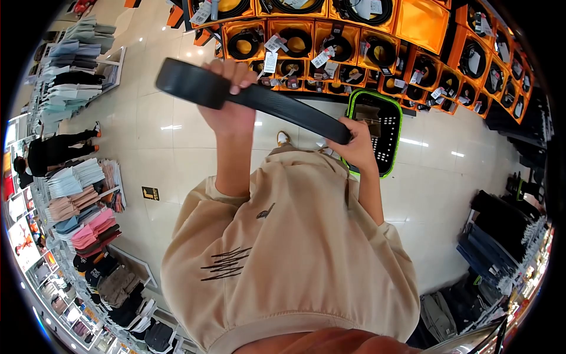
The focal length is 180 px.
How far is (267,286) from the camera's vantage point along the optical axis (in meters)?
0.181

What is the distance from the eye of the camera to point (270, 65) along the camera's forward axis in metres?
0.526

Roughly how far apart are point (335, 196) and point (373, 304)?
9.83 inches

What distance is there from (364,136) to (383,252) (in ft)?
0.754

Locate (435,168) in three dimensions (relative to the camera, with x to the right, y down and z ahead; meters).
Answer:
(1.513, -0.127, 1.305)

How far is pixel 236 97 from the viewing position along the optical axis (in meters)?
0.228

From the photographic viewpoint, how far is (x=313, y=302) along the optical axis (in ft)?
0.575

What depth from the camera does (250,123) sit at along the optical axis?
10.36 inches

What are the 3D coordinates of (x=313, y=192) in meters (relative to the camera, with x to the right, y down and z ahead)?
(0.071, 0.023, 0.393)

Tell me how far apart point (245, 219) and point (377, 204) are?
28.7cm

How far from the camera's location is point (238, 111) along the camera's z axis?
240mm

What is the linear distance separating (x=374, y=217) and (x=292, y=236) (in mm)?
235

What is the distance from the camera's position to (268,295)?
173 mm

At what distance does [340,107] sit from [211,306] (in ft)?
4.714

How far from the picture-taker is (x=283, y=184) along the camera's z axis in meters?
0.357

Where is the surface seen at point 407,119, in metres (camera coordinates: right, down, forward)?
(1.147, -0.563, 1.290)

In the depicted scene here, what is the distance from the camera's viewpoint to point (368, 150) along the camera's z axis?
316 millimetres

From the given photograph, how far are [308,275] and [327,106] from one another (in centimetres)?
135.2
